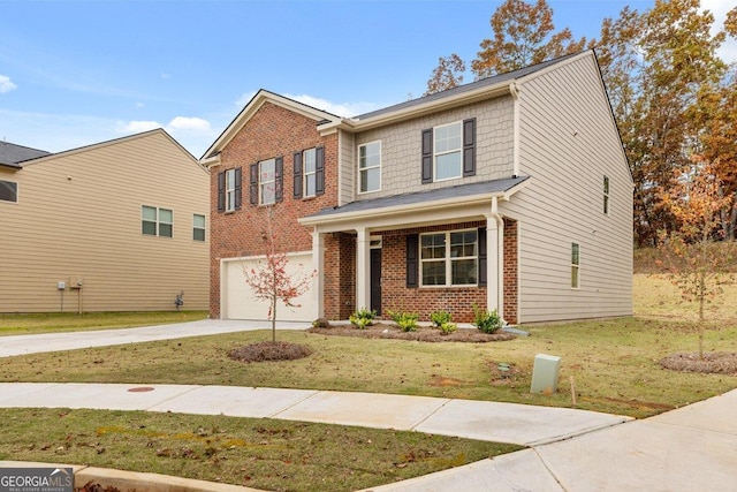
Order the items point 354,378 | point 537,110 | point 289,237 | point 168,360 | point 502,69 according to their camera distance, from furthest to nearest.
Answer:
point 502,69 > point 289,237 > point 537,110 > point 168,360 > point 354,378

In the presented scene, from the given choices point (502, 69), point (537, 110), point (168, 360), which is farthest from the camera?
point (502, 69)

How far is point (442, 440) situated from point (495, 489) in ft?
3.04

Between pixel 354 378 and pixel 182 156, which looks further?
pixel 182 156

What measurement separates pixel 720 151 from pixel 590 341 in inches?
863

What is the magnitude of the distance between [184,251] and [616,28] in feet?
94.1

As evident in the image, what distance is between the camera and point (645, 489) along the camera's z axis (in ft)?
10.6

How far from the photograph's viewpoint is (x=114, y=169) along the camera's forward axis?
69.4 feet

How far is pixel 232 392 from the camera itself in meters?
6.13

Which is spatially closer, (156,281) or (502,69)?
(156,281)

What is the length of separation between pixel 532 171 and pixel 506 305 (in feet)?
11.8

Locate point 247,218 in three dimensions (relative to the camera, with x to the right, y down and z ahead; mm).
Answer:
(-4245, -966, 17547)

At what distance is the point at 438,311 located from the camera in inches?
510

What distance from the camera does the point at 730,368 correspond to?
23.9ft

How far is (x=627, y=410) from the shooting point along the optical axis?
5.04 metres

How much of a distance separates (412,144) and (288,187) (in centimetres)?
449

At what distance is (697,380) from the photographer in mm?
6645

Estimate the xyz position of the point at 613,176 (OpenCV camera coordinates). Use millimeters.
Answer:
(8923, -2519, 18312)

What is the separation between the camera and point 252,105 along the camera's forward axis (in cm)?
1734

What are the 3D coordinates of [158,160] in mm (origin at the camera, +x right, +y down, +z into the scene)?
(-9533, -3866, 22781)

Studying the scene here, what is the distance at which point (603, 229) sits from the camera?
1728cm

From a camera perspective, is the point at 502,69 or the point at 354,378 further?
the point at 502,69

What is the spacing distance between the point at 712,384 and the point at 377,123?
10780 millimetres
